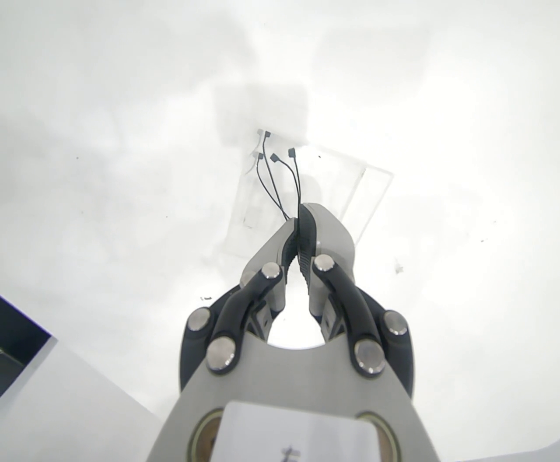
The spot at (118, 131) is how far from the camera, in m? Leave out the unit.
0.150
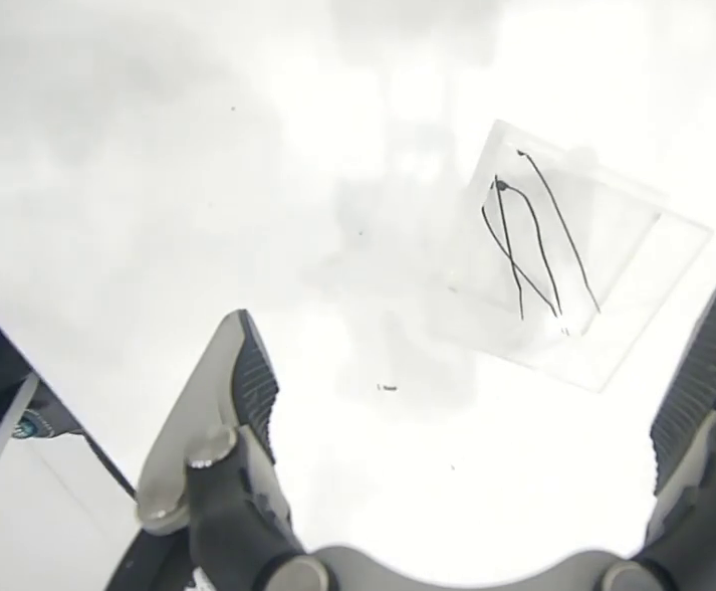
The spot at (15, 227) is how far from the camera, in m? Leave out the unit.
0.282
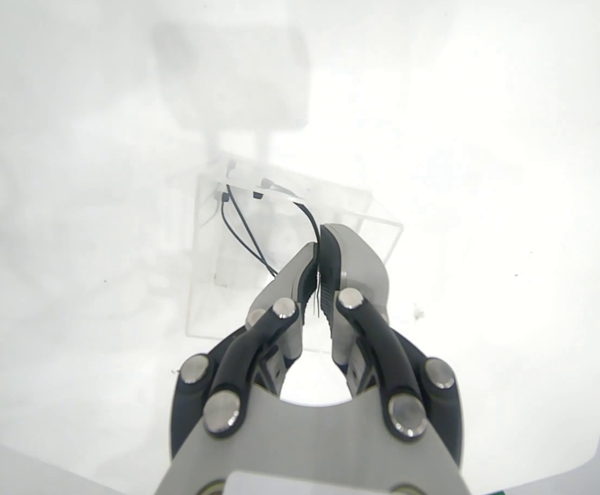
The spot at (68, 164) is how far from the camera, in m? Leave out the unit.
0.134
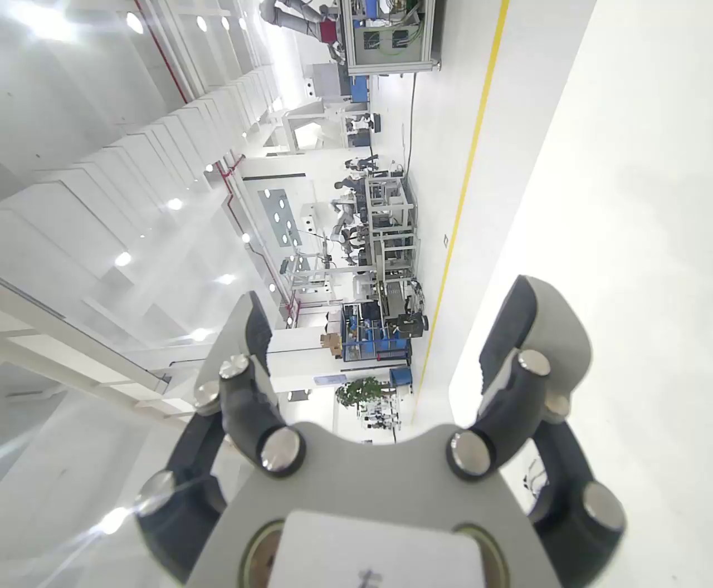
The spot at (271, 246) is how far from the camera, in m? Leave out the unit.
9.395
